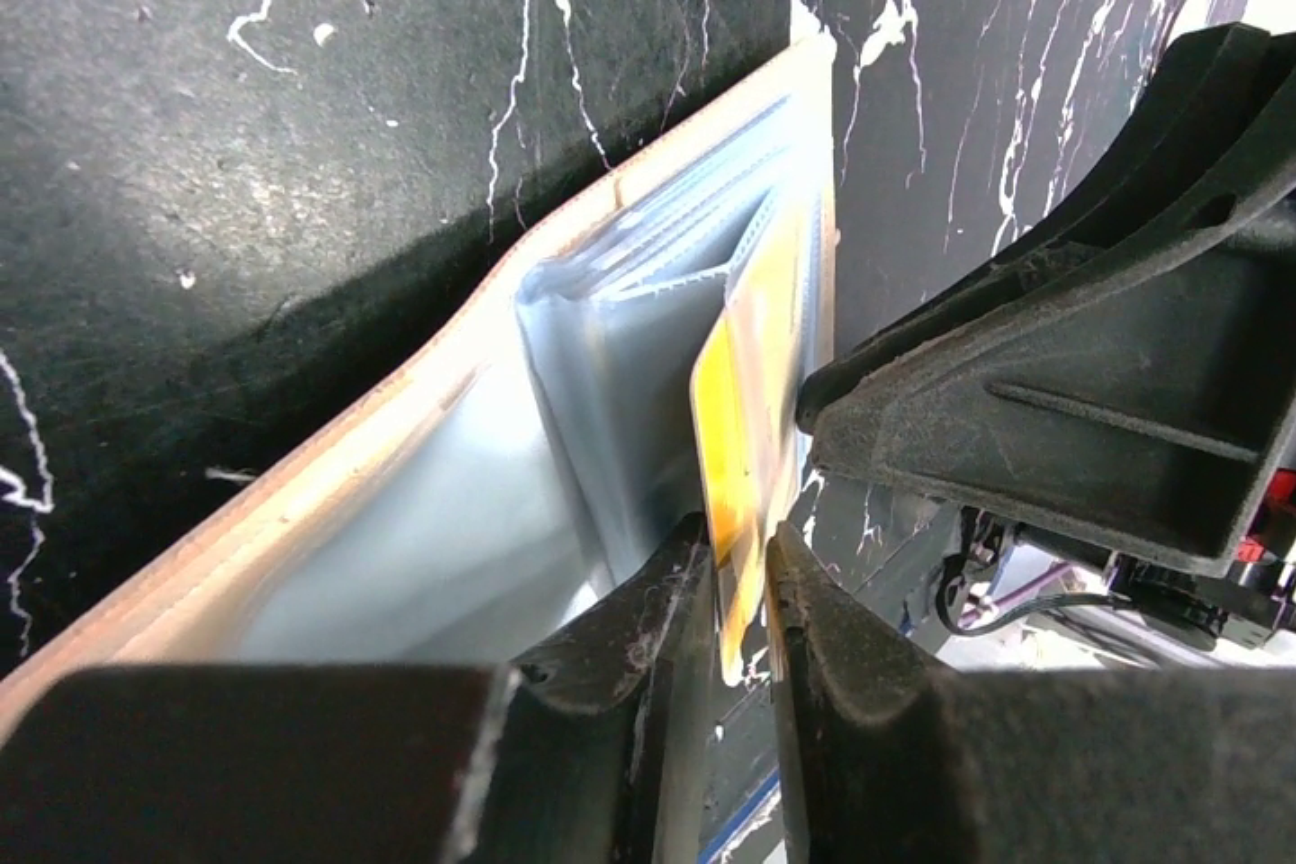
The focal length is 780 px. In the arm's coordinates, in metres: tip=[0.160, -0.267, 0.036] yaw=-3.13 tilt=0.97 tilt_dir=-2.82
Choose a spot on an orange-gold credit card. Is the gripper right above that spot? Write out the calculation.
Orange-gold credit card: pixel (747, 396)
Going straight down, the gripper lands at: (736, 532)
Gap right in the picture ≈ 0.006 m
Gap up in the picture ≈ 0.027 m
Picture right, in the arm's axes = (cos(yaw), sin(yaw)) = (cos(-3.13), sin(-3.13)) = (-1.000, -0.012)
Picture up, in the arm's axes = (-sin(yaw), cos(yaw)) = (0.012, -1.000)
Move = gap right * picture right + gap up * picture up = 0.006 * (-1.000, -0.012) + 0.027 * (0.012, -1.000) = (-0.006, -0.027) m
Target = tip + move = (0.160, -0.267) + (-0.006, -0.027) = (0.154, -0.294) m
Length of the move = sqrt((-0.006)^2 + (-0.027)^2) = 0.028 m
Lined up (within 0.02 m)? 0.028 >= 0.02, so no
